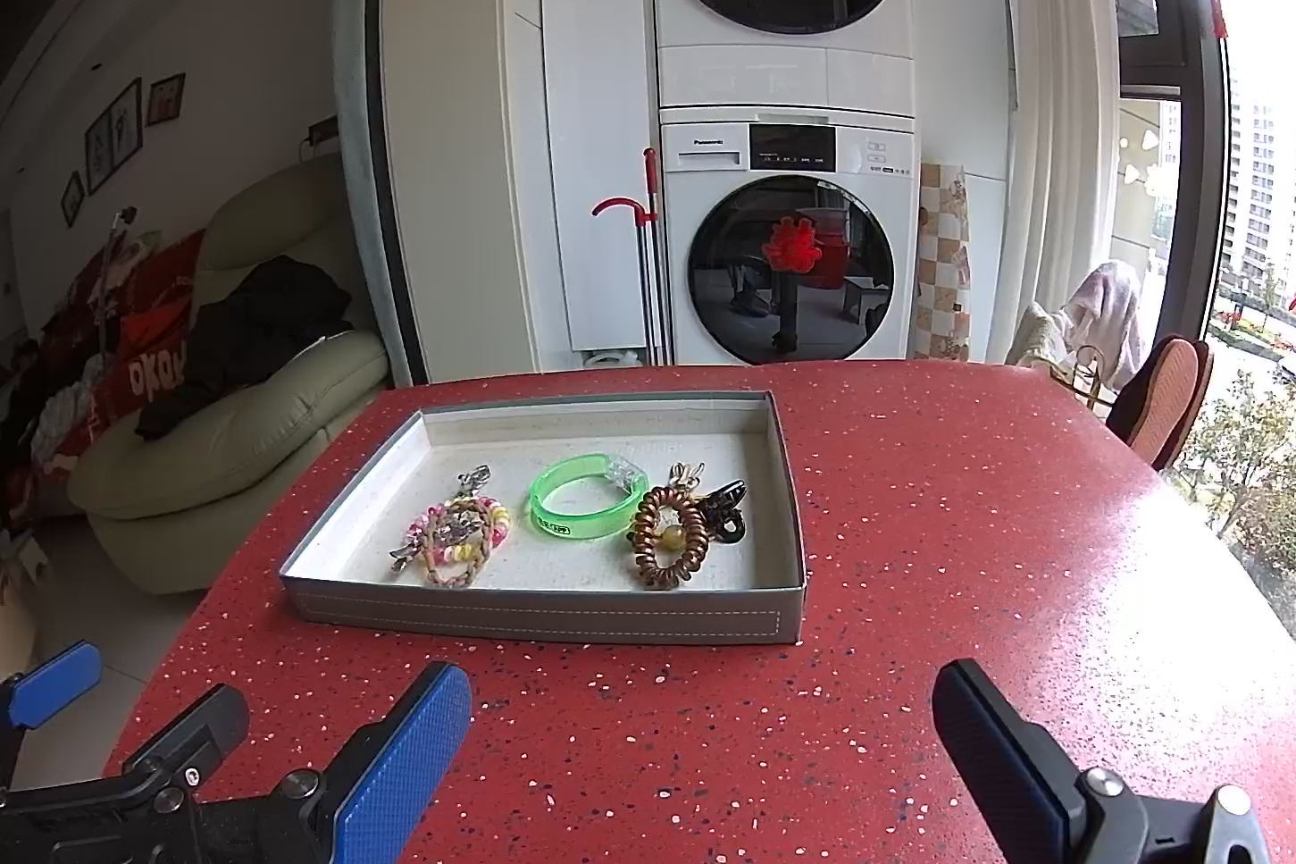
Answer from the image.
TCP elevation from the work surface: 9 cm.
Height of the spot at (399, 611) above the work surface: 2 cm.
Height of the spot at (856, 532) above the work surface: 0 cm.
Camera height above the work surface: 20 cm.
